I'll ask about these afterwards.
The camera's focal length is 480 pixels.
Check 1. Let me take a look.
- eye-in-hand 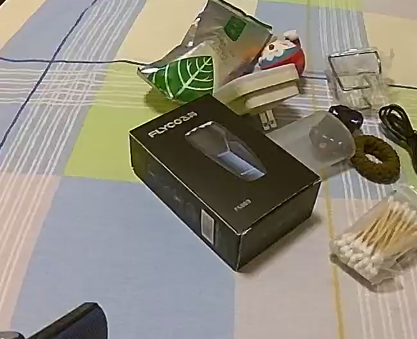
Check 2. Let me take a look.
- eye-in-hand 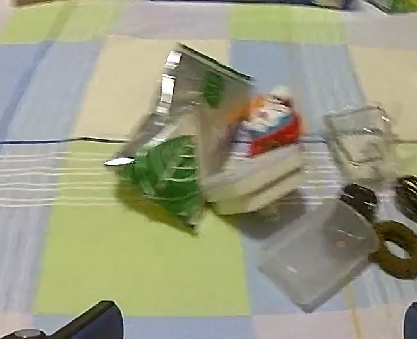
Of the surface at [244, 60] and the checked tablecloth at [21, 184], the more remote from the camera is the surface at [244, 60].
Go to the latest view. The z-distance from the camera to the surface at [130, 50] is 53.0cm.
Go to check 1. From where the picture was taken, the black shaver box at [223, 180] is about 33.0cm away.
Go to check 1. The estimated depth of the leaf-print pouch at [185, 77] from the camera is 44.5cm.
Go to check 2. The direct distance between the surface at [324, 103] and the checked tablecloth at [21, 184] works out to 30.3cm.
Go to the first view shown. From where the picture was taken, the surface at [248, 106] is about 40.3cm away.
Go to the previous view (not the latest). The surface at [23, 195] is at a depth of 37.6cm.
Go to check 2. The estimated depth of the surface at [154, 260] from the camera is 34.0cm.
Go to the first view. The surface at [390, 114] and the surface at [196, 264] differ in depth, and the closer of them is the surface at [196, 264].
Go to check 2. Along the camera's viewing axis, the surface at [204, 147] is 38.9cm out.
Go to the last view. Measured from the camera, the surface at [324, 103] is 48.0cm away.
